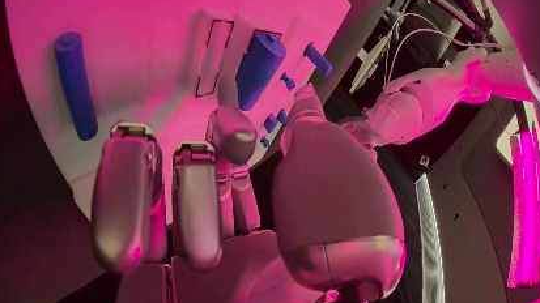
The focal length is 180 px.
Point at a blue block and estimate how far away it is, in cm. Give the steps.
Position in the image: (260, 65)
Edge pixels: (241, 63), (271, 77)
Apparent size = √((271 - 241)² + (77 - 63)²) = 33 px
Physical size ≈ 2.7 cm
Depth = focal length · physical size / apparent size = 180 · 2.7 / 33 = 14.7 cm
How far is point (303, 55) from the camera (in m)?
0.241
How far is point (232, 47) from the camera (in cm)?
12.6
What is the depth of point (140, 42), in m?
0.084
